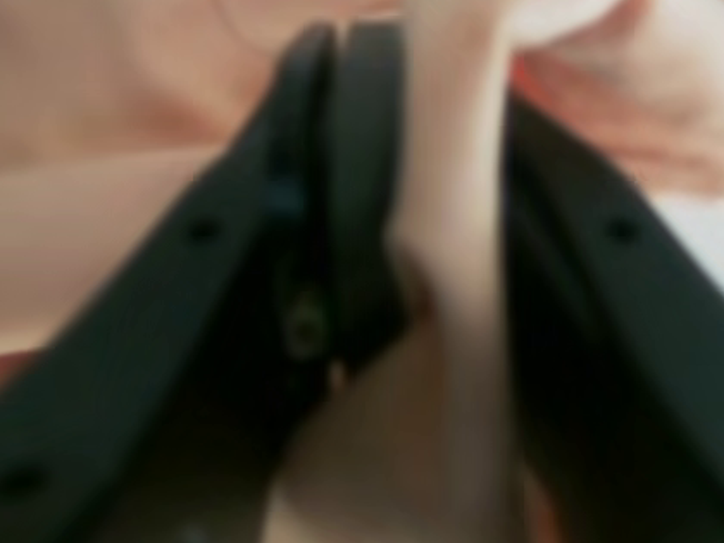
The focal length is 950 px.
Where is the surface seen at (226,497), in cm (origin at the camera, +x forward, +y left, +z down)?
(8.4, 1.1, 1.9)

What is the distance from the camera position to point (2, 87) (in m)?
0.190

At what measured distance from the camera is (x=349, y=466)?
0.098 meters

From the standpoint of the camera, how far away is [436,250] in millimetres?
90

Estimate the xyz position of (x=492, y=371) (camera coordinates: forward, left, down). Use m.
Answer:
(0.092, -0.013, 0.009)

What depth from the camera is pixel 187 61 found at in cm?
18.7

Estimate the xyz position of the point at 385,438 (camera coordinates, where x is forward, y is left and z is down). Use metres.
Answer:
(0.096, -0.003, 0.016)

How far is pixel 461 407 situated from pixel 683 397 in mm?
31

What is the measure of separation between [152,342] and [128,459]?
12mm

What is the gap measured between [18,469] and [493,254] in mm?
47

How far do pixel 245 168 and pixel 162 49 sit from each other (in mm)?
104

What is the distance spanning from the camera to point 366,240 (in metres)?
0.094

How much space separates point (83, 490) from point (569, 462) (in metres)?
0.044

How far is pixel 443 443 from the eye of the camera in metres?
0.093

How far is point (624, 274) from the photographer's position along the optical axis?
77 millimetres

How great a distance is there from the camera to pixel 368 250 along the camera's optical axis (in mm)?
94

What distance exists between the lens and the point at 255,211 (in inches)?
3.40
